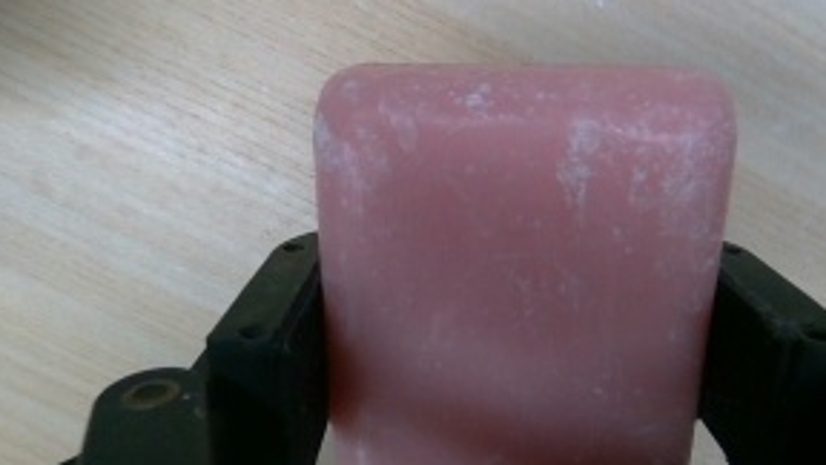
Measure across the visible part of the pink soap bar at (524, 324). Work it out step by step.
True size ≈ 4.8 cm
Edges: (328, 324), (706, 324)
Apparent size = 706 − 328 = 378 px
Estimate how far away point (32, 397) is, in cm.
15.2
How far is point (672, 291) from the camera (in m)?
0.074
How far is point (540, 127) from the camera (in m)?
0.070
